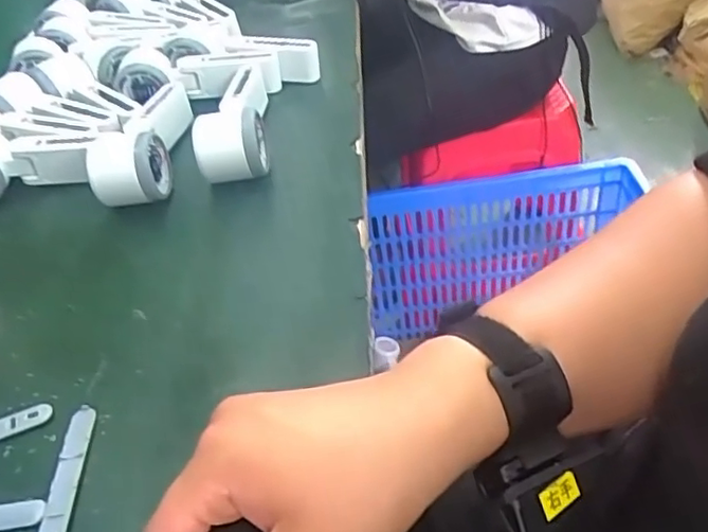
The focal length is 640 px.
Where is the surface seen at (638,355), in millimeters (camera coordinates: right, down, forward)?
(136, 43, 307)

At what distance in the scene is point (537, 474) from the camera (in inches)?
11.22

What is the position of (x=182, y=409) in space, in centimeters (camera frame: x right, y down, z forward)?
(-10.5, 8.8, 39.2)

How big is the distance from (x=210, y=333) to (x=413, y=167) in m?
0.72

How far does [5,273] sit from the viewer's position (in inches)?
20.19

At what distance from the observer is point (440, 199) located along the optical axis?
1.09 meters

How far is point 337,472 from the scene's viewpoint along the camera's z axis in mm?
251

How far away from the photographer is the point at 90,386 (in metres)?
0.42

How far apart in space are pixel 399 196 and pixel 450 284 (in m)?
0.23

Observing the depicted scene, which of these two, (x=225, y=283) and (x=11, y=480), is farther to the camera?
(x=225, y=283)

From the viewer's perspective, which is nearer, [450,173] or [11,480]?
[11,480]

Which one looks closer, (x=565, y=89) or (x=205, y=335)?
(x=205, y=335)

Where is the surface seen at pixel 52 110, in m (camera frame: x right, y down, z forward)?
(-0.288, -0.148, 0.613)

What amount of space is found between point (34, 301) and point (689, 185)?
17.91 inches

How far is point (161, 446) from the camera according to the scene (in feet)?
1.23

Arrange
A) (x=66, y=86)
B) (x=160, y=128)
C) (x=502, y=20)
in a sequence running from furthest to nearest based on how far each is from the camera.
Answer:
(x=502, y=20), (x=66, y=86), (x=160, y=128)

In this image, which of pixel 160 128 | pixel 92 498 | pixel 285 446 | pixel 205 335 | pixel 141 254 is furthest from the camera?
pixel 160 128

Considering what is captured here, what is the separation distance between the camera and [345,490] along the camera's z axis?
0.820 feet

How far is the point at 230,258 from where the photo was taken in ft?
1.61

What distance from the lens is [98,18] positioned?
76.4 cm

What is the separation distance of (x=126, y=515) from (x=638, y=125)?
185.5 cm

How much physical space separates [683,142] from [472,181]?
1.10 meters

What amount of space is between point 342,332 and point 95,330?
0.17m
